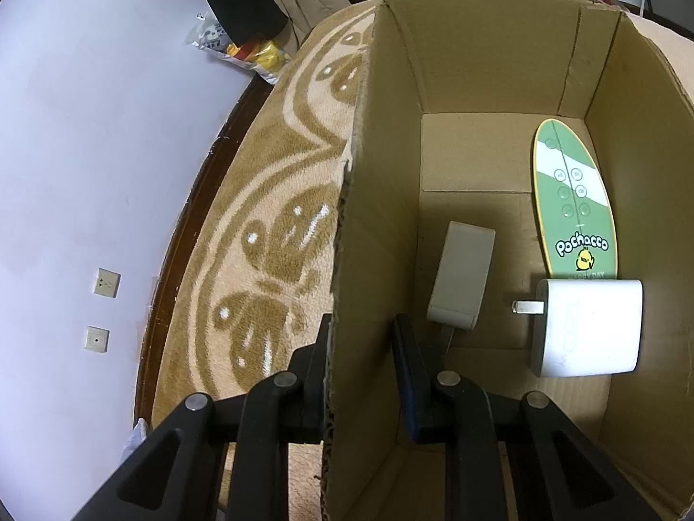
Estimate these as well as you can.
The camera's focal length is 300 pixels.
camera depth of the cardboard box = 14.4 centimetres.
direct distance the green Pochacco board at x=573, y=203–the cardboard box at x=504, y=64 = 9.7 centimetres.
the grey block longest dimension = 4.8 centimetres.
point-to-point distance the white charger at x=590, y=327–the grey block at x=461, y=279 = 7.3 centimetres.
